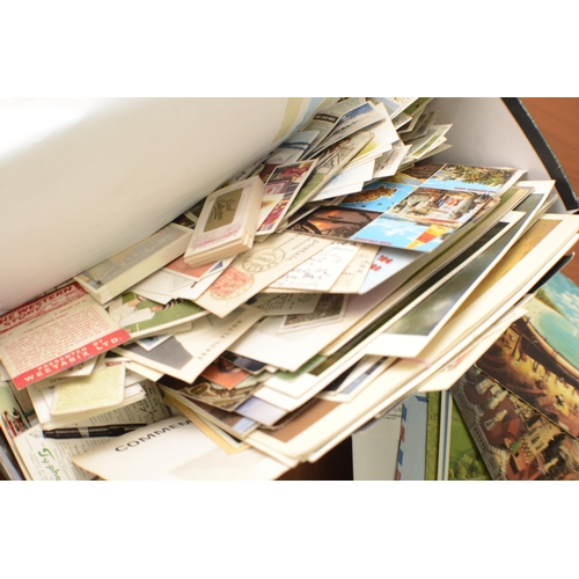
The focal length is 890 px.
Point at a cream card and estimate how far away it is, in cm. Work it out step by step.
Pixel: (258, 270)
Opposite edges: (202, 307), (330, 240)
Size in the image = sqrt((330 - 202)^2 + (307 - 240)^2) = 144 px
True size ≈ 9.7 cm
Distance from the camera = focal length * true size / size in the image = 890 * 9.7 / 144 = 60.0 cm
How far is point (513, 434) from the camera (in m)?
0.64
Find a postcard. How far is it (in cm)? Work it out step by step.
Pixel: (447, 292)
Opposite edges: (385, 354), (521, 213)
Size in the image = sqrt((521 - 385)^2 + (354 - 213)^2) = 196 px
True size ≈ 12.9 cm
Distance from the camera = focal length * true size / size in the image = 890 * 12.9 / 196 = 58.6 cm
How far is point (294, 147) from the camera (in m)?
0.69
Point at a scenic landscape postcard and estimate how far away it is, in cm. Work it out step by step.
Pixel: (372, 228)
Opposite edges: (288, 227), (453, 231)
Size in the image = sqrt((453 - 288)^2 + (231 - 227)^2) = 165 px
True size ≈ 11.3 cm
Distance from the camera = focal length * true size / size in the image = 890 * 11.3 / 165 = 61.0 cm
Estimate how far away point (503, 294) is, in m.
0.59
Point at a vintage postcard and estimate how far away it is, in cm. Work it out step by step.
Pixel: (300, 339)
Opposite edges: (236, 353), (382, 299)
Size in the image = sqrt((382 - 236)^2 + (353 - 299)^2) = 156 px
True size ≈ 10.1 cm
Distance from the camera = focal length * true size / size in the image = 890 * 10.1 / 156 = 57.6 cm
